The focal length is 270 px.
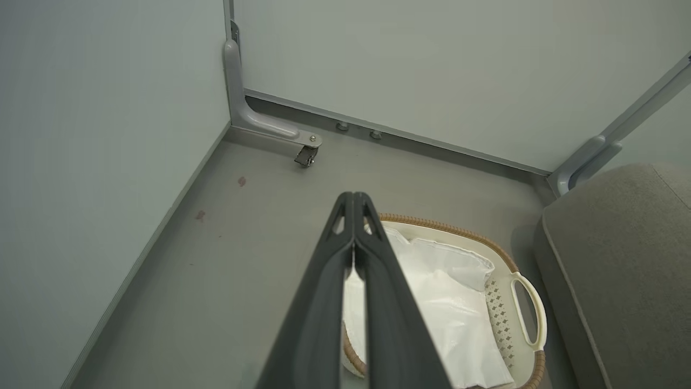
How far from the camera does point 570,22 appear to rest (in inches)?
19.48

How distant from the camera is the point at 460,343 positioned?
1.319 feet

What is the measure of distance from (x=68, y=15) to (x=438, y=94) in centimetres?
63.2

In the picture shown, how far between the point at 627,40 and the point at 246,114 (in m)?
0.807

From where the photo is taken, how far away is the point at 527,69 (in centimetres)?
57.0

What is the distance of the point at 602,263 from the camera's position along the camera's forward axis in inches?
17.04

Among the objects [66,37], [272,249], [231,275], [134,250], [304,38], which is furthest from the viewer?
[304,38]

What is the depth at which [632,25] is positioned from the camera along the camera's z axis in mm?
481

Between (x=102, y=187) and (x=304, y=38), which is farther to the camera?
(x=304, y=38)

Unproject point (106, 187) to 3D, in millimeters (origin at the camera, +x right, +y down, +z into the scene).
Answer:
(-259, 1, 274)

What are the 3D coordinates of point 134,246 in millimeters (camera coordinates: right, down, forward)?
(-288, 82, 348)

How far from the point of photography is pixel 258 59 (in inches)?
23.81

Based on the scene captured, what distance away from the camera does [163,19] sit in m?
0.294

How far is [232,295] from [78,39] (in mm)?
388

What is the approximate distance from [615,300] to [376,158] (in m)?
0.555

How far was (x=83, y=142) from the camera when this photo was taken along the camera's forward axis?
233 millimetres

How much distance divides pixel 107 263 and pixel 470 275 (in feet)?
1.807

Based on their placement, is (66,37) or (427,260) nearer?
(66,37)

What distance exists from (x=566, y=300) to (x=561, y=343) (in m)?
0.108

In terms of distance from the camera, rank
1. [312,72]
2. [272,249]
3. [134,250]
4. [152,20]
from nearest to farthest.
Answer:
[152,20] < [134,250] < [272,249] < [312,72]

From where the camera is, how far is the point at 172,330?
0.387 meters

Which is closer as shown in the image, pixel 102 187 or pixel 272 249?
pixel 102 187

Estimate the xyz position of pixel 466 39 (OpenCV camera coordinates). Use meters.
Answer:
(0.249, -0.304, 0.538)
